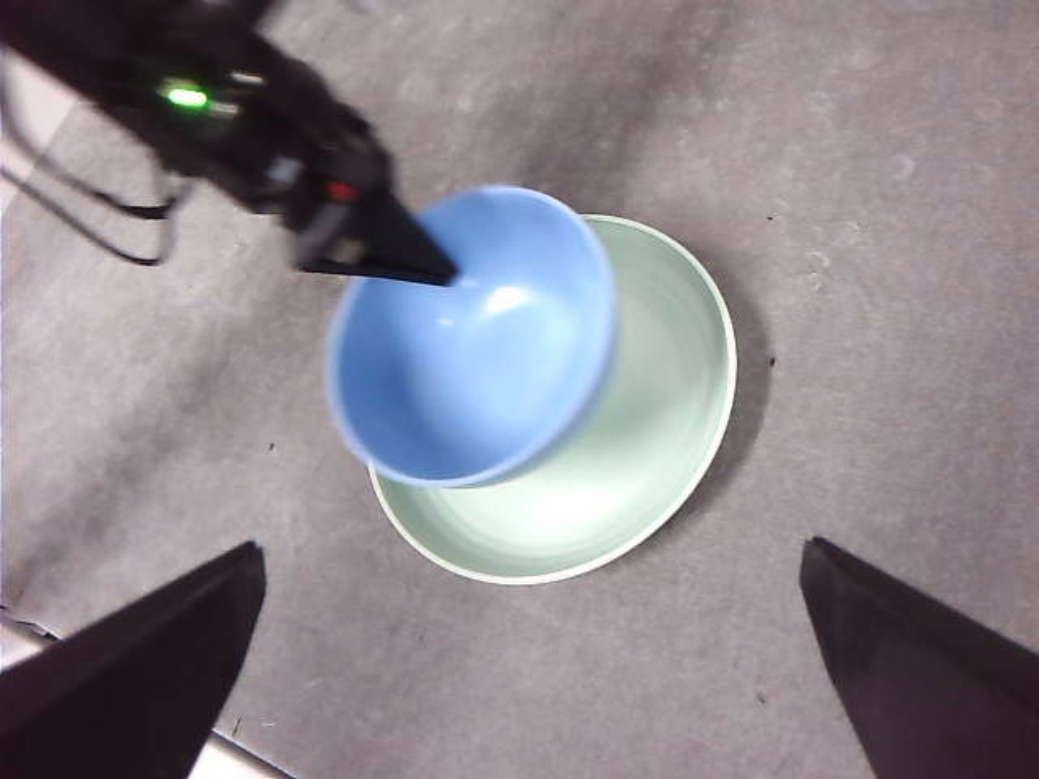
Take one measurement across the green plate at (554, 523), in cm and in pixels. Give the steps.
Actual span: about 18.3 cm
Opposite edges: (455, 571), (706, 276)
Apparent span = sqrt((706 - 455)^2 + (571 - 276)^2) = 387 px
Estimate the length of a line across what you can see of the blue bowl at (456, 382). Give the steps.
Actual span: about 14.2 cm
Opposite edges: (359, 457), (590, 231)
Apparent span = sqrt((590 - 359)^2 + (457 - 231)^2) = 323 px
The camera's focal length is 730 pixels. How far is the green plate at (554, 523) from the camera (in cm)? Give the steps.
Distance from the camera = focal length * actual span / apparent span = 730 * 18.3 / 387 = 34.5 cm
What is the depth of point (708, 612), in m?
0.31
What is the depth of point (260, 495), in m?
0.44
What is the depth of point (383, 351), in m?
0.37
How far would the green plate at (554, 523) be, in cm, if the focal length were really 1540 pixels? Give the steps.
Distance from the camera = focal length * actual span / apparent span = 1540 * 18.3 / 387 = 72.8 cm
